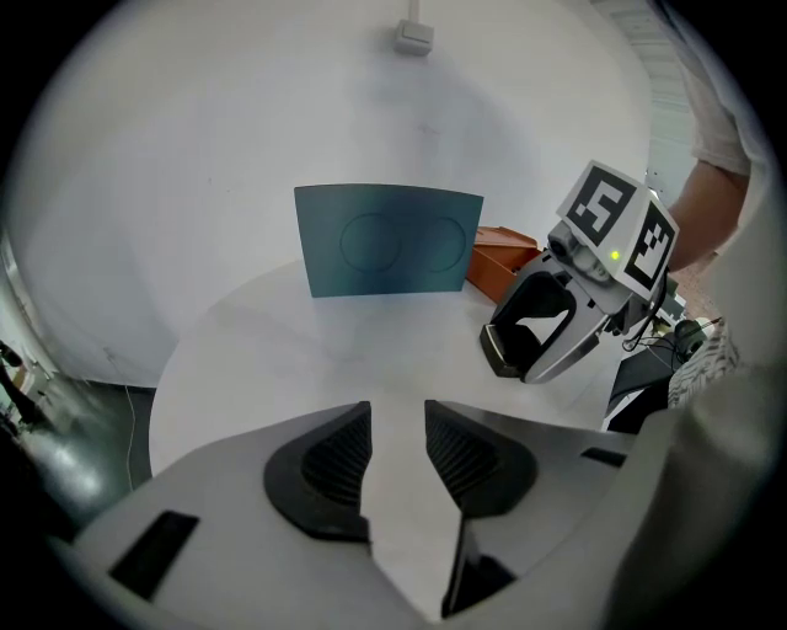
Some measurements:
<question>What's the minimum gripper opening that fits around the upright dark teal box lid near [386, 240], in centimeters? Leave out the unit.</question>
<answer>15</answer>
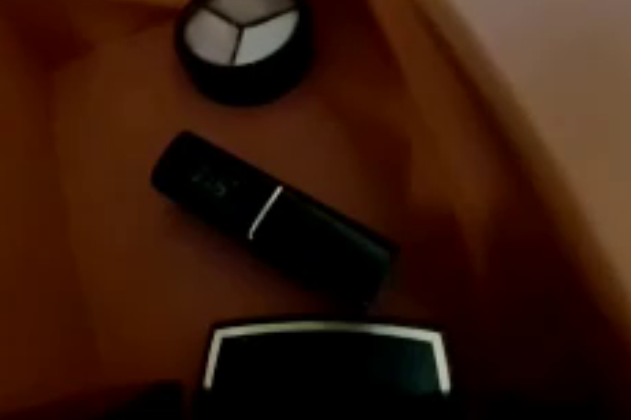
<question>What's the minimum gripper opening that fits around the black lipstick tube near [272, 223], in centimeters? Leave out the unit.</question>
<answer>2</answer>
